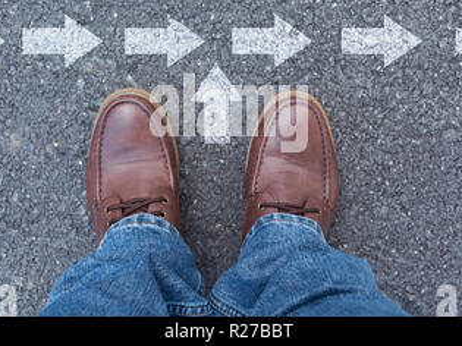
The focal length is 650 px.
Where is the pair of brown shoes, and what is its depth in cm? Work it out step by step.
Location: (154, 162)
Endpoints: (90, 162), (336, 164)
Span in pixels = sqrt((336 - 90)**2 + (164 - 162)**2) = 246 px
True span ~ 29.1 cm
Depth = focal length * true span / span in pixels = 650 * 29.1 / 246 = 76.9 cm
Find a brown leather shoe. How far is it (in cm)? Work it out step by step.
Location: (132, 162)
Endpoints: (131, 214), (134, 88)
Span in pixels = sqrt((134 - 131)**2 + (214 - 88)**2) = 126 px
True span ~ 14.9 cm
Depth = focal length * true span / span in pixels = 650 * 14.9 / 126 = 76.9 cm
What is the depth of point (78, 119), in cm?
77.6
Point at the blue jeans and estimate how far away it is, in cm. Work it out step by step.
Location: (242, 291)
Endpoints: (63, 276), (374, 279)
Span in pixels = sqrt((374 - 63)**2 + (279 - 276)**2) = 311 px
True span ~ 32.3 cm
Depth = focal length * true span / span in pixels = 650 * 32.3 / 311 = 67.5 cm
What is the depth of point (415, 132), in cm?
77.2
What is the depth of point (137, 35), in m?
0.772
